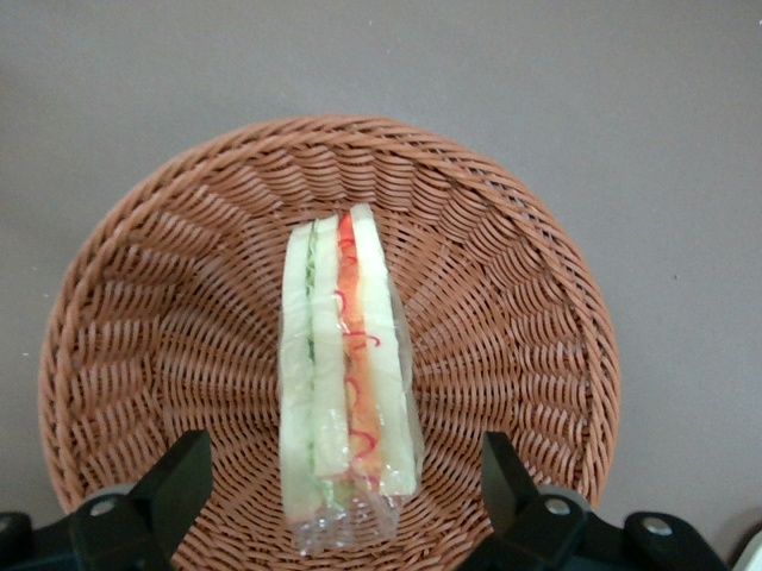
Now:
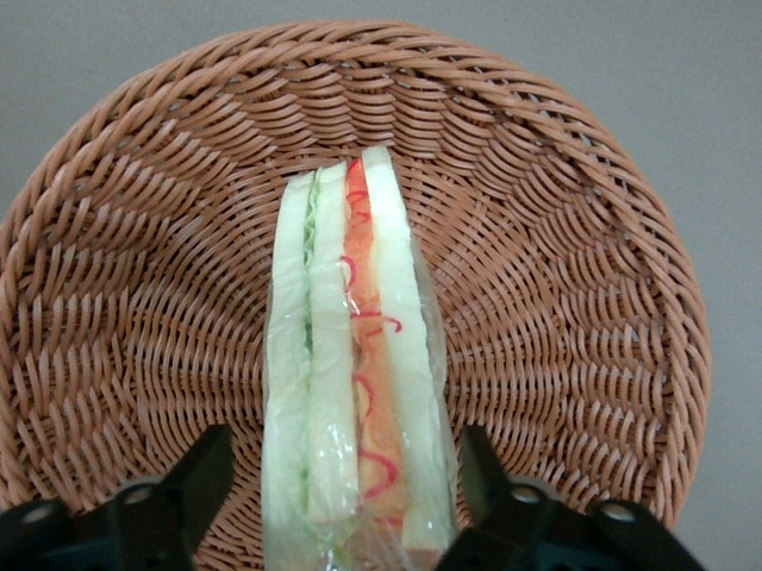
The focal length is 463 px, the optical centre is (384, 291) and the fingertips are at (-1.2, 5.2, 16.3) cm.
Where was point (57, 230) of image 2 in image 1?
[112, 269]
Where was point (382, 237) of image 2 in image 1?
[366, 276]
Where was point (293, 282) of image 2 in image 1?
[299, 310]
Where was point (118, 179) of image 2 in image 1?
[160, 229]
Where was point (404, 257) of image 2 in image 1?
[382, 291]
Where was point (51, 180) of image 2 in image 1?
[112, 231]
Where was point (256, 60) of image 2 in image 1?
[271, 144]
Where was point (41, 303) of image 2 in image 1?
[95, 327]
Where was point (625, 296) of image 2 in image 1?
[556, 320]
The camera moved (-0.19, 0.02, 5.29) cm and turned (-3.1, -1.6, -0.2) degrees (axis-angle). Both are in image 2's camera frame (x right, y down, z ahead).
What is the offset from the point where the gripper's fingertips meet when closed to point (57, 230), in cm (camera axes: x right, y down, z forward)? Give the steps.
Match in image 1: (112, 269)
Lens distortion: small
With the camera's turn undone = (112, 269) rotated by (3.1, 1.6, 0.2) degrees = (128, 243)
Shift in x = 128 - 57 = 71 px
Pixels from centre = 128 - 384 = -256 px
Depth = (focal length · move right - pixels from centre · move ahead) / shift = (463 · (-0.19) - (-256) · 5.29) / 71 = (-87.97 - (-1354.24)) / 71 = 1266.27 / 71 = 17.8 cm
Right of the camera = (x - centre x) · depth / focal length = (57 - 384) · 17.8 / 463 = -12.6 cm
Down from the camera = (y - centre y) · depth / focal length = (230 - 291) · 17.8 / 463 = -2.3 cm
From the fingertips = (right, down, depth) - fingertips = (-12.6, -2.3, 17.8) - (-1.2, 5.2, 16.3) = (-11.4, -7.5, 1.5) cm
Would closing now pinch that exact spot? no
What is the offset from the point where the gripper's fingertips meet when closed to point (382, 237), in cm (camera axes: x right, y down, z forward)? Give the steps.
Match in image 1: (366, 276)
Lens distortion: small
With the camera's turn undone = (366, 276) rotated by (3.1, 1.6, 0.2) degrees = (379, 251)
Shift in y = 251 - 237 = 14 px
Pixels from centre = 251 - 291 = -40 px
Depth = (focal length · move down - pixels from centre · move ahead) / shift = (463 · 0.02 - (-40) · 5.29) / 14 = (9.26 - (-211.6)) / 14 = 220.86 / 14 = 15.8 cm
Right of the camera = (x - centre x) · depth / focal length = (382 - 384) · 15.8 / 463 = -0.1 cm
Down from the camera = (y - centre y) · depth / focal length = (237 - 291) · 15.8 / 463 = -1.8 cm
From the fingertips = (right, down, depth) - fingertips = (-0.1, -1.8, 15.8) - (-1.2, 5.2, 16.3) = (1.1, -7.0, -0.5) cm
Would closing now pinch that exact spot? no
